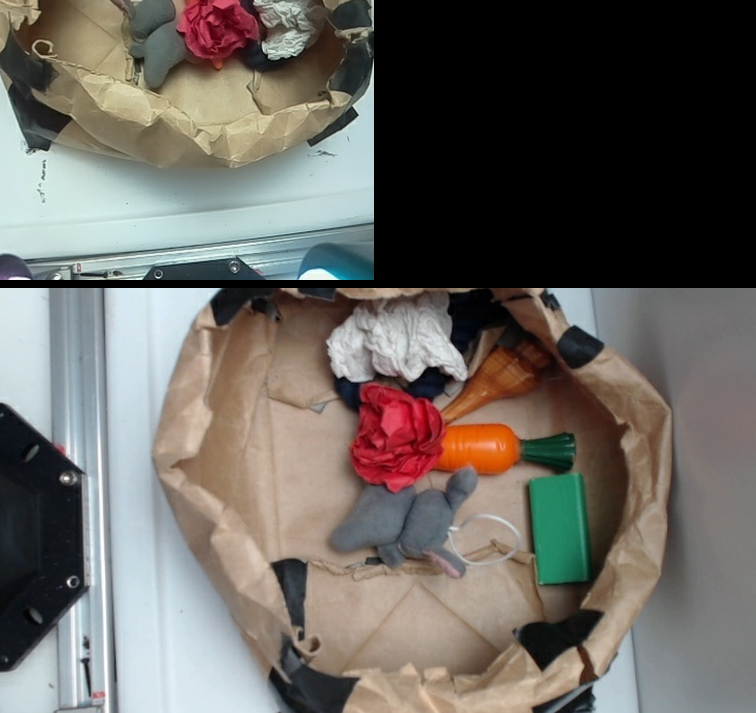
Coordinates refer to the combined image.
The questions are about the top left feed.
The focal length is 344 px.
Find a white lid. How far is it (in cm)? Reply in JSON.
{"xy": [152, 200], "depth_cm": 28.6}
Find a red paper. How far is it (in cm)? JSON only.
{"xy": [217, 21], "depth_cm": 24.1}
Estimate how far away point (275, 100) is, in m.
0.290
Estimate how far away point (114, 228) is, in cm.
28.4
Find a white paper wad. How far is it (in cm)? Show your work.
Location: (285, 4)
Edges: (260, 15), (316, 3)
Size in pixels = √((316 - 260)² + (15 - 3)²) = 57 px
True size ≈ 4.3 cm
Distance = focal length · true size / size in pixels = 344 · 4.3 / 57 = 26.0 cm
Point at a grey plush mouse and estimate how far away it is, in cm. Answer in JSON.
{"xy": [158, 30], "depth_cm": 26.8}
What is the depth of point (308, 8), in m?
0.254
